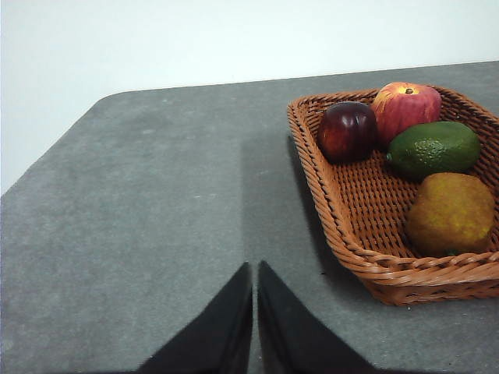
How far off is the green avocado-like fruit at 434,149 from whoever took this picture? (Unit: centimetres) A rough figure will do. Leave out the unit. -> 32
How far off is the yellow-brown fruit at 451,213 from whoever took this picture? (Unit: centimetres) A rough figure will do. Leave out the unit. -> 24
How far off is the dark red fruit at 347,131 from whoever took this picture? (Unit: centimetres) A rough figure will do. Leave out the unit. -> 35
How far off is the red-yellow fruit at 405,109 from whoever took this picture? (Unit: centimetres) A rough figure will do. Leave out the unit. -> 36
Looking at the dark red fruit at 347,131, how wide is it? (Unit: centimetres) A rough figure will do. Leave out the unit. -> 6
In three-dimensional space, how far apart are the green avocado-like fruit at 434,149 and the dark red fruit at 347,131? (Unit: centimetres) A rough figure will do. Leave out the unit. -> 8
